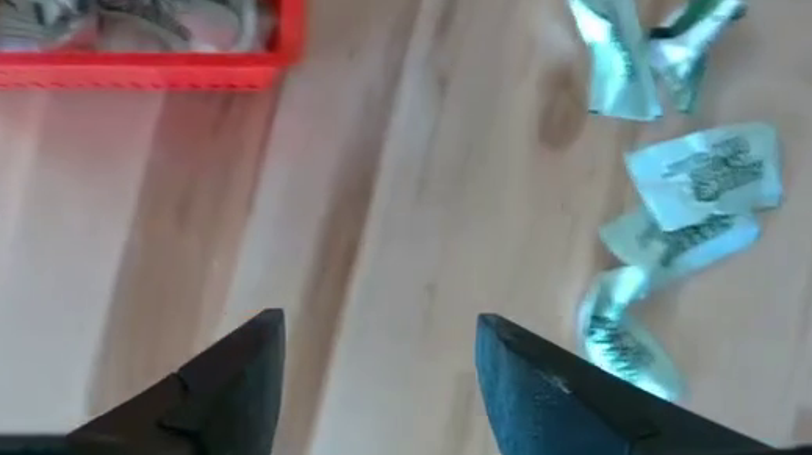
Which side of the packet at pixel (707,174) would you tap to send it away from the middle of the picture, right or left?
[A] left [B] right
A
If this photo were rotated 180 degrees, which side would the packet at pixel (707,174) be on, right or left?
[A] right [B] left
B
